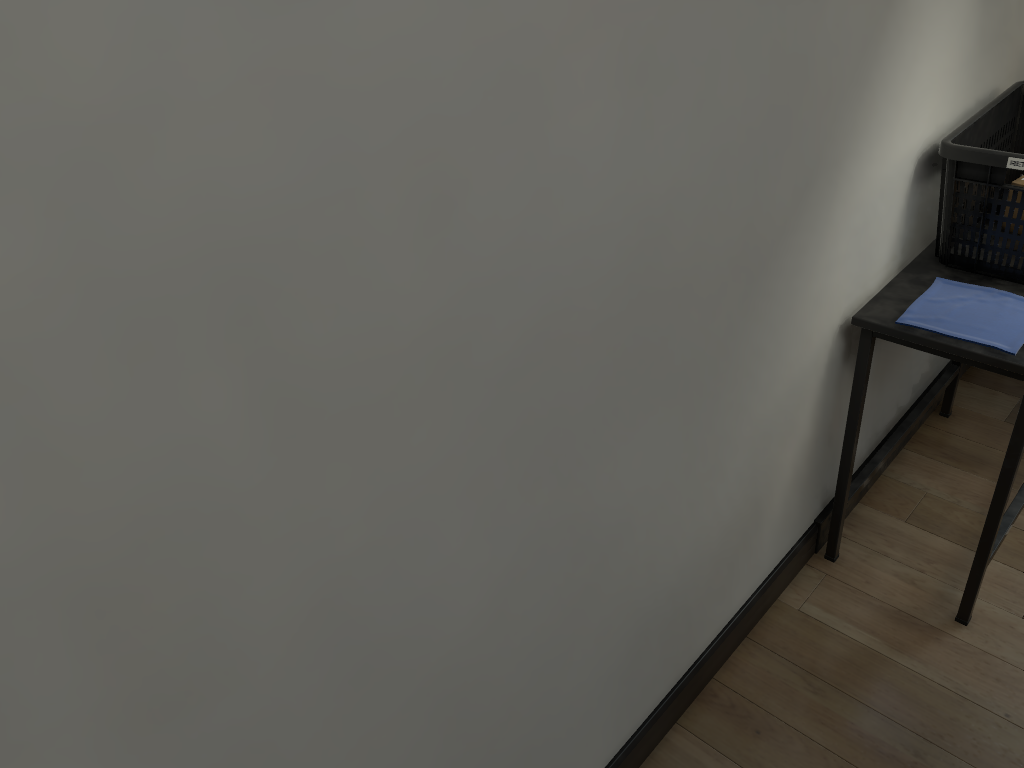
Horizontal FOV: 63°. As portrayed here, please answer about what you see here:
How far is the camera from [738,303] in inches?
52.73

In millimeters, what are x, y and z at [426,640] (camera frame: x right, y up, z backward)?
(-104, -313, -1019)

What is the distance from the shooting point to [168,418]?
662 millimetres

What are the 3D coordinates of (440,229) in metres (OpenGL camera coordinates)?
(-0.069, 0.150, -0.809)

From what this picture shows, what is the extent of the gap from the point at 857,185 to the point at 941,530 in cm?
103.4

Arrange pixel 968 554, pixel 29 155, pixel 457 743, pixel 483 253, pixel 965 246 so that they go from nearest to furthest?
pixel 29 155, pixel 483 253, pixel 457 743, pixel 965 246, pixel 968 554

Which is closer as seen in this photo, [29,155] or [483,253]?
[29,155]

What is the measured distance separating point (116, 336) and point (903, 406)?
2179 millimetres

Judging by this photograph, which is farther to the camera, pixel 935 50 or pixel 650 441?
pixel 935 50

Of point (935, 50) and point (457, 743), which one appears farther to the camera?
point (935, 50)

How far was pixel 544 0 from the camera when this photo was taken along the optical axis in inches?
31.87

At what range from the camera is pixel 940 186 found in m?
1.749

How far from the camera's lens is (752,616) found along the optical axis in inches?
74.37

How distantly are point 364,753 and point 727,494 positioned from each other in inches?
33.49

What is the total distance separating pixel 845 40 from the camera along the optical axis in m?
1.308

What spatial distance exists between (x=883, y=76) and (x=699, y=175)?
0.582 m

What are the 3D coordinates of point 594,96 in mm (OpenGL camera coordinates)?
(90, 314, -911)

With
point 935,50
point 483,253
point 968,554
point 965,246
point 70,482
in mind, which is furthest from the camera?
point 968,554

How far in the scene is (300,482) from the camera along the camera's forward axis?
0.786 meters

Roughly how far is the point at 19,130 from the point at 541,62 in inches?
19.25

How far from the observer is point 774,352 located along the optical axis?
1.513 meters

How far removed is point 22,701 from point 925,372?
2320 mm

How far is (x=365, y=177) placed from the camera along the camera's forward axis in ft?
2.376
